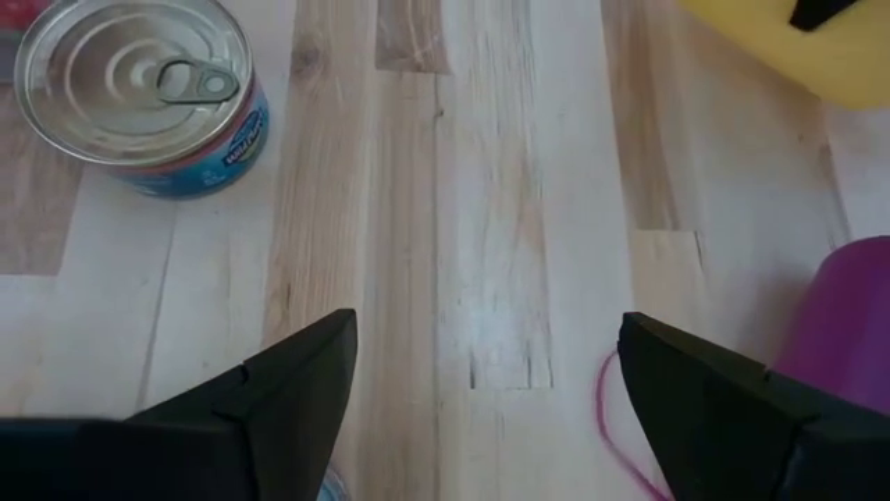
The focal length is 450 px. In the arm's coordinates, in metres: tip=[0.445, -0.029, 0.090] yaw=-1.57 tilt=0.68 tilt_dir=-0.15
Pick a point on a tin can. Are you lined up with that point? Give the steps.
Tin can: at (141, 89)
Spot straight below the gripper: (442, 361)
Offset right in the picture ≈ -0.128 m
Offset up in the picture ≈ 0.102 m
Picture right, in the arm's axes = (cos(yaw), sin(yaw)) = (cos(-1.57), sin(-1.57)) = (0.001, -1.000)
Picture up, in the arm's axes = (-sin(yaw), cos(yaw)) = (1.000, 0.001)
Move = offset right × picture right + offset up × picture up = -0.128 × (0.001, -1.000) + 0.102 × (1.000, 0.001) = (0.102, 0.128) m
Target = tip + move = (0.445, -0.029) + (0.102, 0.128) = (0.547, 0.099) m
Length of the move = √(0.102² + 0.128²) = 0.164 m
Lined up (within 0.02 m)? 0.164 ≥ 0.02, so no
